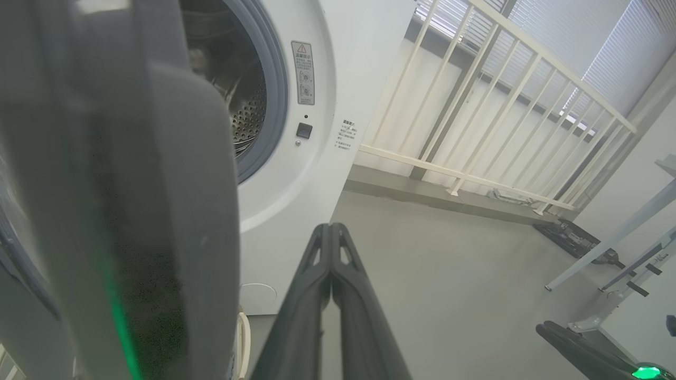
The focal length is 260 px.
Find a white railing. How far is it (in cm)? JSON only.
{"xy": [541, 172], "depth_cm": 161.9}
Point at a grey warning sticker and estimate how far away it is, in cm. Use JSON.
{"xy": [301, 48], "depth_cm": 33.7}
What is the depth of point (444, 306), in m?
0.845
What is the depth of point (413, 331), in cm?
71.8
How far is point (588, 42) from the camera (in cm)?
134.8
